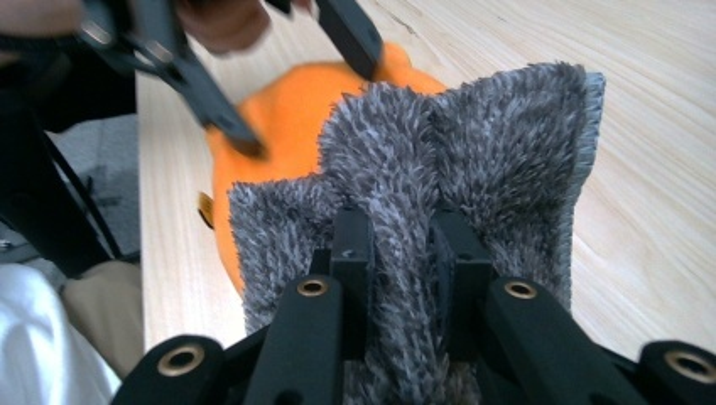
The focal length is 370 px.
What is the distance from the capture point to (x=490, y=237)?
91mm

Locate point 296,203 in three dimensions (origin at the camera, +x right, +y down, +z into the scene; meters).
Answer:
(-0.015, 0.000, 0.091)

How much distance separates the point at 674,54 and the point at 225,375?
376 millimetres

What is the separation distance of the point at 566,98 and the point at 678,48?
302 mm

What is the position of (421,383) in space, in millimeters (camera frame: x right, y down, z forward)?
(13, 36, 72)

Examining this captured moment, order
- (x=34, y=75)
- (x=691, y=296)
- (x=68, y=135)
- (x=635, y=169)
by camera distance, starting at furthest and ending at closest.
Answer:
(x=68, y=135)
(x=34, y=75)
(x=635, y=169)
(x=691, y=296)

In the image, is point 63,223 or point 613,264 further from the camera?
point 63,223

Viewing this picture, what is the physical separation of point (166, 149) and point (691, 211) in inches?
13.60

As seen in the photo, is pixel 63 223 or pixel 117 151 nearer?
pixel 63 223

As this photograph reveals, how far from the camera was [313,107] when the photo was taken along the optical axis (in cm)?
13.7

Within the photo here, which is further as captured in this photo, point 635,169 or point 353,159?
point 635,169

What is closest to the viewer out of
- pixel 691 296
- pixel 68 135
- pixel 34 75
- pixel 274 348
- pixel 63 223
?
pixel 274 348

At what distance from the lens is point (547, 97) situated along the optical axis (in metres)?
0.084

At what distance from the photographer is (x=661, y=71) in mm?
271

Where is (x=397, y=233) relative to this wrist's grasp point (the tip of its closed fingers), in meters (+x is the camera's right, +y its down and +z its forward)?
(0.000, -0.002, -0.031)

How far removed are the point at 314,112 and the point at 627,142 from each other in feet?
0.691

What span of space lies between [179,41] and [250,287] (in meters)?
0.099

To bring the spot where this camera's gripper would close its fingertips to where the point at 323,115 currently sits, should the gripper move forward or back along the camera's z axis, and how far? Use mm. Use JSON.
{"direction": "forward", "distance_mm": 22}

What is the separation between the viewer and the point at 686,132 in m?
0.231

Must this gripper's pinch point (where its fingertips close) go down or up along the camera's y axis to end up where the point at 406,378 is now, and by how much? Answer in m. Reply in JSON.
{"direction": "down", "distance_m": 0.027}

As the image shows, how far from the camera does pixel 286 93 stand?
0.140 metres

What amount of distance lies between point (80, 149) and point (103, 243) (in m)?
1.264

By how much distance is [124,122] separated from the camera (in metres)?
1.526

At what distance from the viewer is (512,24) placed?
33.9 cm

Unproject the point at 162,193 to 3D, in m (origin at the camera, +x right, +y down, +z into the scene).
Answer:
(-0.137, -0.007, 0.257)

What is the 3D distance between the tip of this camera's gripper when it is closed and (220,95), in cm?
7.6

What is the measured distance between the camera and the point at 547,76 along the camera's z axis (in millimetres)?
85
